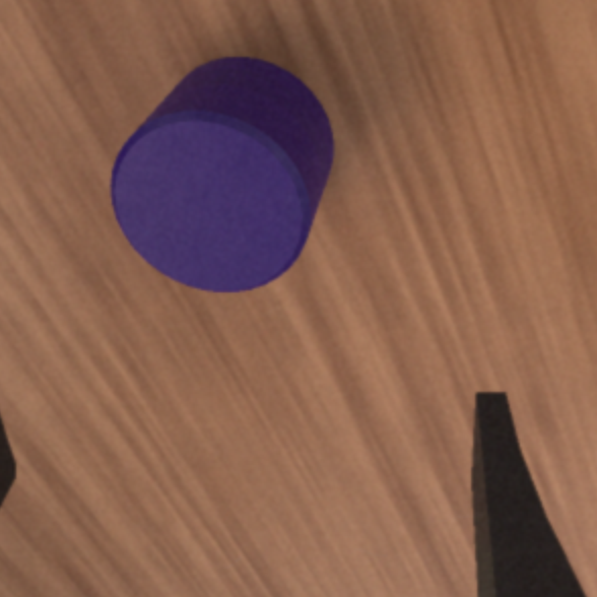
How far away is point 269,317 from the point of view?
21.7cm

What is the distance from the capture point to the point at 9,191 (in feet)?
0.69

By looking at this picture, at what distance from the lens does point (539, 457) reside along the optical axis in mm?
228

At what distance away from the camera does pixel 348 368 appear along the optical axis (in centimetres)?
22.2

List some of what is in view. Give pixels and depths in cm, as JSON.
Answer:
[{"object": "cylinder", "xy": [226, 175], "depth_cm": 15.7}]

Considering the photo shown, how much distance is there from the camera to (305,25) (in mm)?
174

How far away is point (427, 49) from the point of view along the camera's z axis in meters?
0.17

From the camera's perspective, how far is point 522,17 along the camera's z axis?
0.17 meters
